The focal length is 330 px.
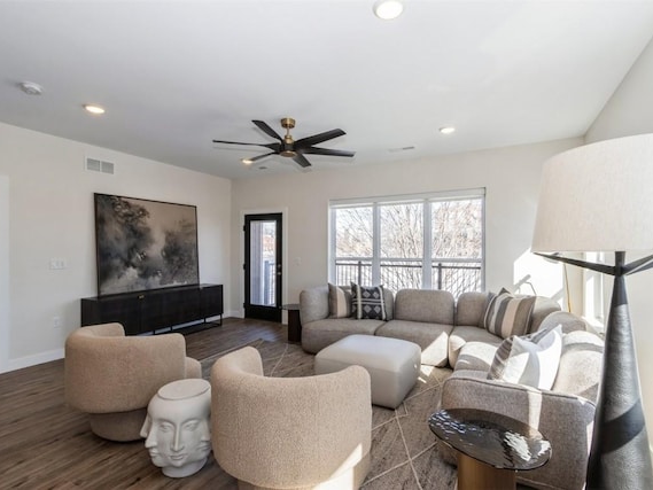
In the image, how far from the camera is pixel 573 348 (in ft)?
6.49

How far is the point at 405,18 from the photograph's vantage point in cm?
189

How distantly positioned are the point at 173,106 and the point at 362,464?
3.27 meters

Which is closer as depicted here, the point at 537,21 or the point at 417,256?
the point at 537,21

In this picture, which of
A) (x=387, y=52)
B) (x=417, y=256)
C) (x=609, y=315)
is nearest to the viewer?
(x=609, y=315)

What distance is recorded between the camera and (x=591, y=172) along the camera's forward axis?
1064mm

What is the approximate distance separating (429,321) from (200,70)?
3.65m

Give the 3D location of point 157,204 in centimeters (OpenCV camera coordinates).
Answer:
(-261, -62, 508)

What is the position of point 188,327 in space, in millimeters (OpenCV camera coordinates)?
(-2250, 1351, 5357)

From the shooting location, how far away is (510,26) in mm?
1954

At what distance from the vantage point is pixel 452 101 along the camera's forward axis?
117 inches

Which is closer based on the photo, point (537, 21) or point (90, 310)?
point (537, 21)

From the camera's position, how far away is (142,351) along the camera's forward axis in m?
2.20

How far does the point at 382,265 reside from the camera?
5.17 metres

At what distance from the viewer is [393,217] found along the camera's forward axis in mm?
5096

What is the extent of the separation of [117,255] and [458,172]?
16.1ft

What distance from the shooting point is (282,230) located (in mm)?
5898

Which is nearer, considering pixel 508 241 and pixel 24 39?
pixel 24 39

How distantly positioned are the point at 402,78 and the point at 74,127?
3.63m

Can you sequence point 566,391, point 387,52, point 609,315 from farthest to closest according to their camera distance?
point 387,52, point 566,391, point 609,315

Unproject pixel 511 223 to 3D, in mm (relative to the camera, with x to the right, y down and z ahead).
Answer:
(2411, -285, 4232)

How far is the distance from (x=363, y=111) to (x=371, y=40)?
1105 mm

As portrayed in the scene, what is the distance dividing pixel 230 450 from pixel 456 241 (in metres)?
4.01
